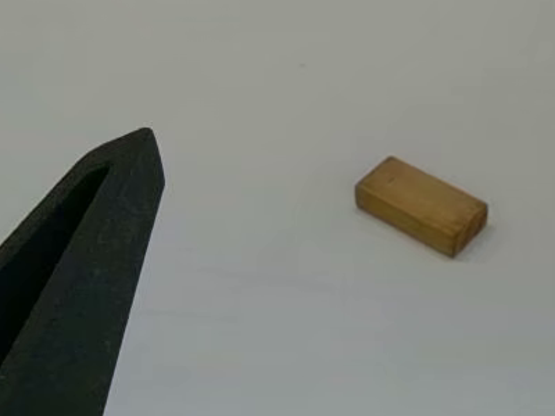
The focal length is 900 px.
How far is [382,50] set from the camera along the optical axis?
1.686 feet

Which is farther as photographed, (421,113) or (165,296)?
(421,113)

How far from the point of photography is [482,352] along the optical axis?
34.4 cm

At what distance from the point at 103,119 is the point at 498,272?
0.231 m

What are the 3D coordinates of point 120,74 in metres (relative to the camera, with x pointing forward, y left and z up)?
(0.524, 0.086, 0.076)

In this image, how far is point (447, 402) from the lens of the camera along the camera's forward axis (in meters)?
0.330

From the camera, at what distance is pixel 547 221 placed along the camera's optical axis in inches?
15.54

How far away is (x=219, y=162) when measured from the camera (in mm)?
453

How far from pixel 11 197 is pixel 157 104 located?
0.091 m

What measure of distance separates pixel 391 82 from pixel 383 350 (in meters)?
0.186

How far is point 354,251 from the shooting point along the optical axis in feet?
1.296

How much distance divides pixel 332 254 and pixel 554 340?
10.4cm

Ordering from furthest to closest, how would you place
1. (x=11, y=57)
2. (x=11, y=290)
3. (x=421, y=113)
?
1. (x=11, y=57)
2. (x=421, y=113)
3. (x=11, y=290)

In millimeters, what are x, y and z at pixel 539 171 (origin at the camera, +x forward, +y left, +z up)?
(420, -126, 18)

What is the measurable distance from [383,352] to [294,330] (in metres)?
0.038

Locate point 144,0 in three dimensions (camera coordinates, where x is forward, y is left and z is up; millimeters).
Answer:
(585, 81, 132)

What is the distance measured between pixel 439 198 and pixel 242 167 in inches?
4.15

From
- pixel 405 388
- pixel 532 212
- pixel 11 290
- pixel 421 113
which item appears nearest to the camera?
pixel 11 290

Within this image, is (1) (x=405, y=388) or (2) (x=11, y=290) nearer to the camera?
(2) (x=11, y=290)

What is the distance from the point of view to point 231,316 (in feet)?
1.236

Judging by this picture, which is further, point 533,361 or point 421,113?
point 421,113

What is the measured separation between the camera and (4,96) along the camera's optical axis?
0.519 meters

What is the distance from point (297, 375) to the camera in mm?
349
